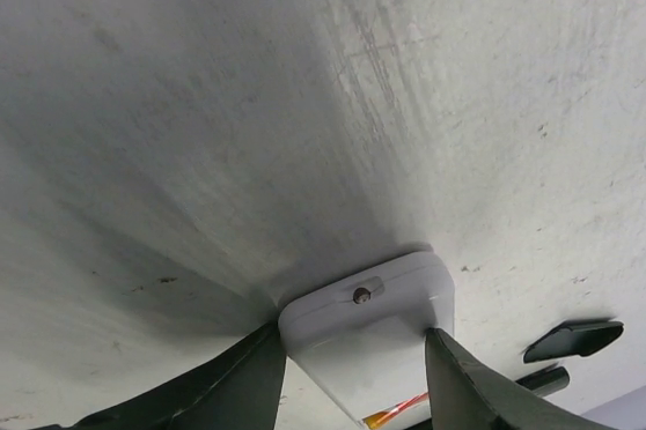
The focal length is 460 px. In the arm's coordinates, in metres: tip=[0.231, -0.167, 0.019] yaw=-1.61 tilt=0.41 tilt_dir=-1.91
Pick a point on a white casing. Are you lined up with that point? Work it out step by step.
White casing: pixel (361, 350)
Where the gripper would land: (352, 333)
Offset right in the picture ≈ 0.001 m
Offset up in the picture ≈ 0.000 m
Picture right, in the arm's axes = (cos(yaw), sin(yaw)) = (cos(-1.61), sin(-1.61)) = (-0.039, -0.999)
Picture up, in the arm's axes = (-sin(yaw), cos(yaw)) = (0.999, -0.039)
Move = offset right * picture right + offset up * picture up = 0.001 * (-0.039, -0.999) + 0.000 * (0.999, -0.039) = (0.000, -0.001) m
Goal = tip + move = (0.231, -0.167) + (0.000, -0.001) = (0.231, -0.168) m
Distance to move = sqrt(0.000^2 + (-0.001)^2) = 0.001 m
Lined up (within 0.02 m)? 0.001 < 0.02, so yes
